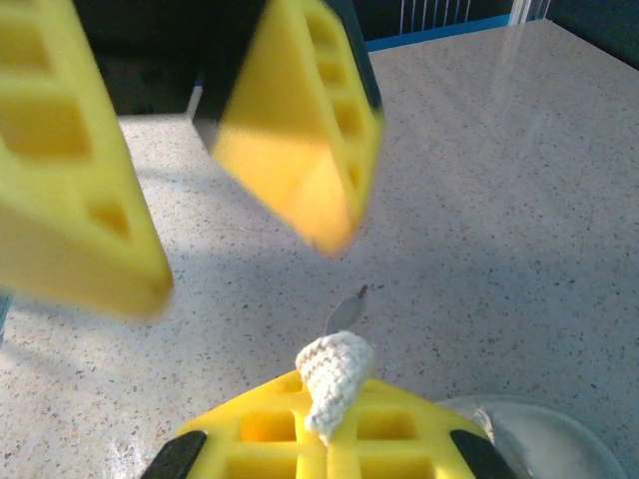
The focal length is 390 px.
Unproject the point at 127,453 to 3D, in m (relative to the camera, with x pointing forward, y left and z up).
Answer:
(0.239, 0.120, -0.130)

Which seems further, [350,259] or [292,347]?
[350,259]

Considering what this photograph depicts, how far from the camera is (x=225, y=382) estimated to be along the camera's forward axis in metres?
0.263

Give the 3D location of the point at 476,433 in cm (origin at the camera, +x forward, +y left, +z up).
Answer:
(6.2, -2.5, -3.0)

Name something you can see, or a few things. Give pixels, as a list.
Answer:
- white lace [331,377]

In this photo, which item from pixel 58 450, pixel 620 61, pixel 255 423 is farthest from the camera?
pixel 620 61

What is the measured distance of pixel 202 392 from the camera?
0.260 metres

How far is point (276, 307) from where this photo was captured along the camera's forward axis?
0.298 m

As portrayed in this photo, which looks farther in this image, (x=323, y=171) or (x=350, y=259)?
(x=350, y=259)

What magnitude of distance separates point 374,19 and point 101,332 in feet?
1.876

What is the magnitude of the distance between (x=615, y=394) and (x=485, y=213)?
0.164 metres

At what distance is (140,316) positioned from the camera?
0.209 feet

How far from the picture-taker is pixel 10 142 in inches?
2.15

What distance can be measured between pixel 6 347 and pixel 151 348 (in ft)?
0.382

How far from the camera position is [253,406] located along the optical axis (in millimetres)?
72

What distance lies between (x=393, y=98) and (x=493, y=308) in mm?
302

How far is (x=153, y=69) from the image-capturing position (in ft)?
0.379

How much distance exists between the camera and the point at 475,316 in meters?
0.279
